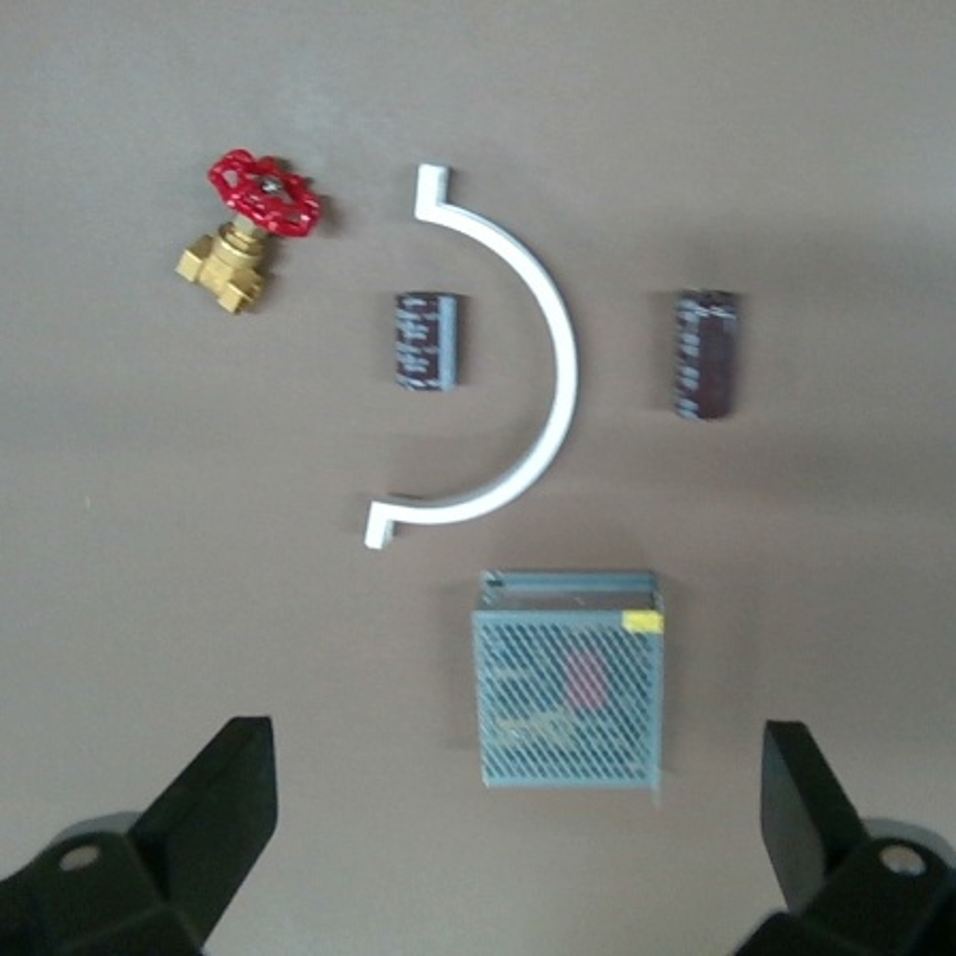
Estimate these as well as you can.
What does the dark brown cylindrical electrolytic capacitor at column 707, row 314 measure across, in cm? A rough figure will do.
about 3 centimetres

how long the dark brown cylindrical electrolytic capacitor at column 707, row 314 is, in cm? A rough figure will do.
about 6 centimetres

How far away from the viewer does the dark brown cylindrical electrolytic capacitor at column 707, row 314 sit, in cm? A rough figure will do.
about 40 centimetres

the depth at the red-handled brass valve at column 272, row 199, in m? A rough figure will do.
about 0.38 metres

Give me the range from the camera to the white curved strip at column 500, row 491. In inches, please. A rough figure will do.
about 17 inches

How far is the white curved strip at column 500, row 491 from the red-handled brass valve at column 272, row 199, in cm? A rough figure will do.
about 18 centimetres

